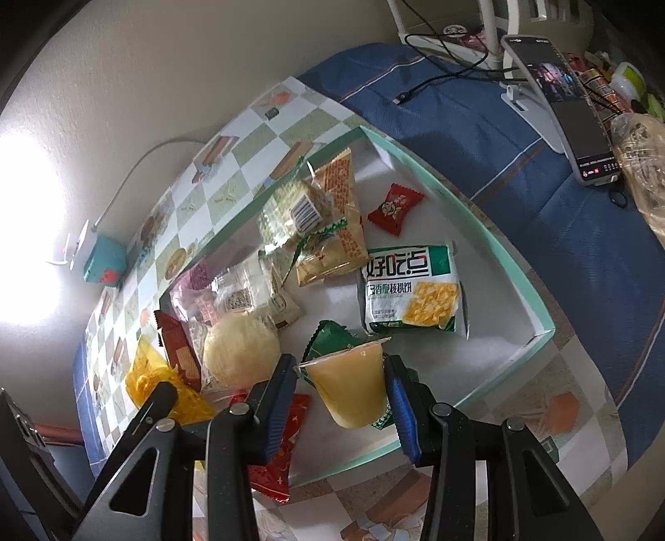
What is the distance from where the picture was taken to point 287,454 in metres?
0.164

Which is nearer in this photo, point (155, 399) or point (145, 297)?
point (155, 399)

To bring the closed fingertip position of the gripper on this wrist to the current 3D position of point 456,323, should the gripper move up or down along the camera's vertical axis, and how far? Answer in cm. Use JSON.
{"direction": "up", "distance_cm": 1.9}

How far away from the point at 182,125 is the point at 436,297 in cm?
46.1

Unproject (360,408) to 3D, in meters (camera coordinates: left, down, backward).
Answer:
(-0.011, 0.054, -0.110)

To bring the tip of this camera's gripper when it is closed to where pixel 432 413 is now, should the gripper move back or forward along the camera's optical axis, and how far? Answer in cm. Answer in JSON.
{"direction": "back", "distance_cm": 5.8}

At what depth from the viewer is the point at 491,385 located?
0.121m

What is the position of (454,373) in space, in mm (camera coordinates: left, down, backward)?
(-78, 53, -150)

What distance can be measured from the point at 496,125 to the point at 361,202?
171mm

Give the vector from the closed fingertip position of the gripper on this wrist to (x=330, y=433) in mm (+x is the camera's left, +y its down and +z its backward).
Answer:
(6, 68, -41)

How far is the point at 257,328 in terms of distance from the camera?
163mm

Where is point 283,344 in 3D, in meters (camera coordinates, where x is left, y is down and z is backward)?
(0.043, 0.042, -0.202)

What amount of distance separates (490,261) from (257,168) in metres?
0.273

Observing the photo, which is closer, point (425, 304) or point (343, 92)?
point (425, 304)

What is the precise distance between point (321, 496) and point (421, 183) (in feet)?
0.863

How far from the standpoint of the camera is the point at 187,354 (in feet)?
0.648

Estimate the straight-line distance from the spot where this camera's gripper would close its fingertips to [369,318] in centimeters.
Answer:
4.0

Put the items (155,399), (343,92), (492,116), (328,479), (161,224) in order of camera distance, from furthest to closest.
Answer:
(161,224), (343,92), (492,116), (328,479), (155,399)

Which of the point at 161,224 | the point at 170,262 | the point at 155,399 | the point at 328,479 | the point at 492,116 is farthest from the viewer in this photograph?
the point at 161,224

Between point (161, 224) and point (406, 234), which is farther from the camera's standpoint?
point (161, 224)

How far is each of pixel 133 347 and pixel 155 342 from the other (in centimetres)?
8.4

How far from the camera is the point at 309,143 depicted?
255 mm

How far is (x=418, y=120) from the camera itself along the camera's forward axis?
0.702 ft

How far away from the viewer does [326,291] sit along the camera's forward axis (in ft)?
0.656

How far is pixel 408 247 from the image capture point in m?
0.156

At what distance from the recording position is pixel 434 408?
73 mm

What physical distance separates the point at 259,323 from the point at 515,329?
174 mm
